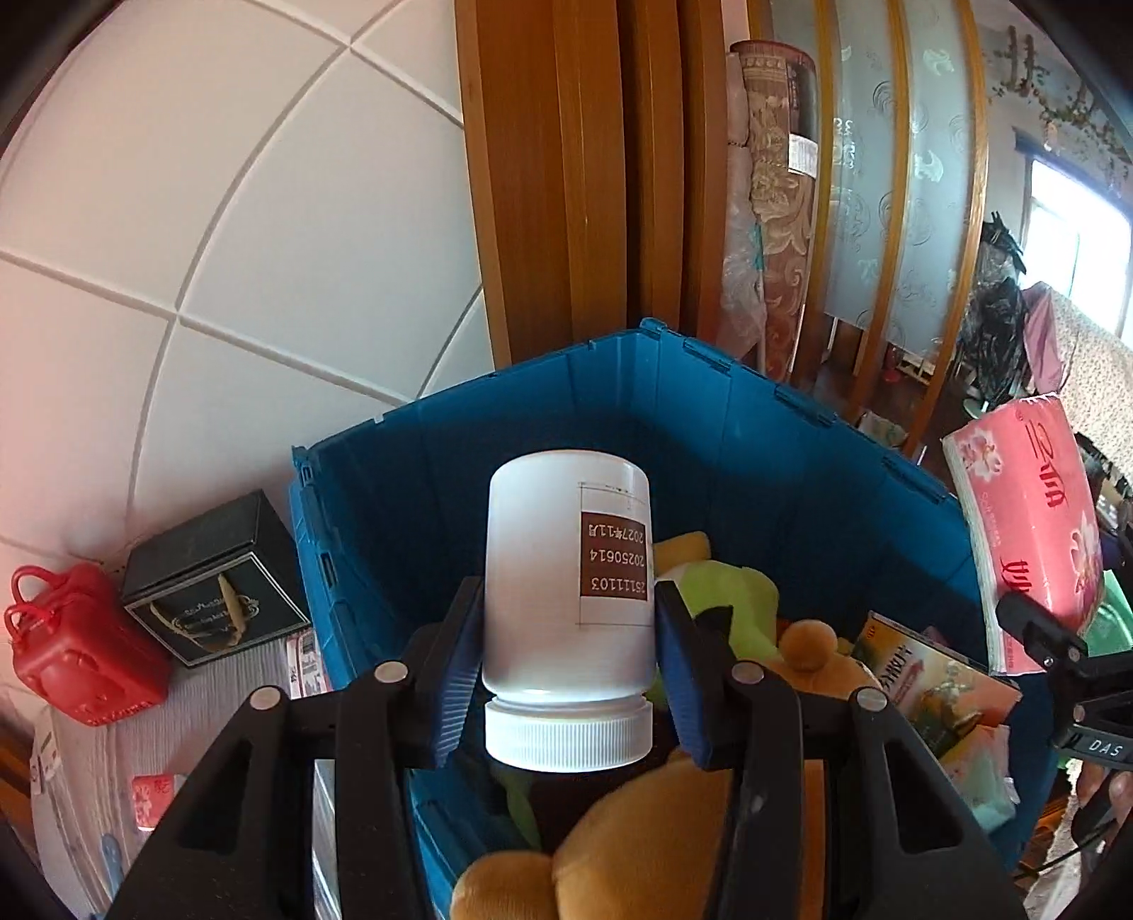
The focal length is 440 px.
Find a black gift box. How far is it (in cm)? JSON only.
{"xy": [213, 581], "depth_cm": 38.8}
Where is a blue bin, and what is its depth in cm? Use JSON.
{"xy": [709, 439], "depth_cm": 42.3}
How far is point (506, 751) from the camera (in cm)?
8.8
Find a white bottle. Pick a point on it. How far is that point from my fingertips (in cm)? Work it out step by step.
Where the fingertips would meet: pixel (564, 589), depth ~ 13.1 cm
White bottle: pixel (567, 581), depth ~ 9.9 cm
Ahead = object depth - fingertip depth = 9.9 - 13.1 = -3.2 cm
Right of the fingertips ~ 0.1 cm
Down from the fingertips ~ -1.0 cm
Total distance = sqrt(ahead**2 + right**2 + down**2) = sqrt((-3.2)**2 + 0.1**2 + (-1.0)**2) = 3.4 cm
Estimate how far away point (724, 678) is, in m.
0.075
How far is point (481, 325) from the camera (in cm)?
60.2
